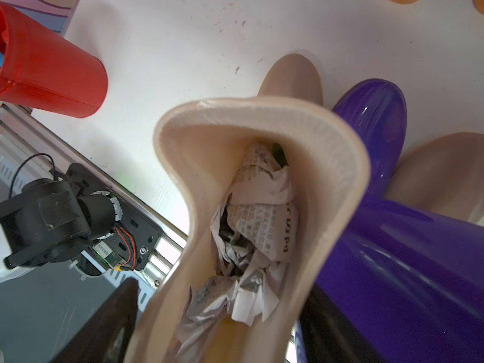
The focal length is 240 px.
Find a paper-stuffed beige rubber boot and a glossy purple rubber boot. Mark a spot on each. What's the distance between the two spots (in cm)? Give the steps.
Paper-stuffed beige rubber boot: pixel (450, 177), depth ≈ 23.6 cm
Glossy purple rubber boot: pixel (372, 107), depth ≈ 25.6 cm
Gap in the image plane ≈ 9.4 cm
Depth gap = 25.6 − 23.6 = 2.0 cm
Total distance = √(gap in the image plane² + depth gap²) = √(9.4² + 2.0²) = 9.6 cm
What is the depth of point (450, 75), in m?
0.282
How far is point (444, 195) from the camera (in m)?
0.231
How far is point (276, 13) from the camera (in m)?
0.340
